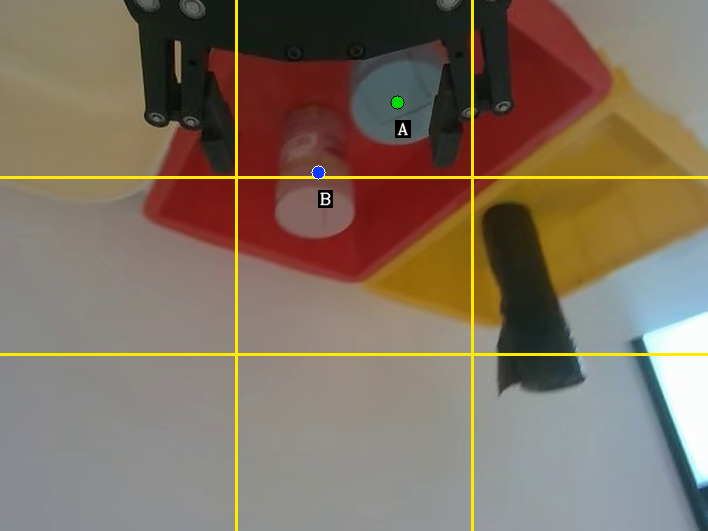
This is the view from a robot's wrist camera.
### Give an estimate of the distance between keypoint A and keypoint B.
7.7 cm

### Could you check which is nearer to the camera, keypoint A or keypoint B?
Keypoint A

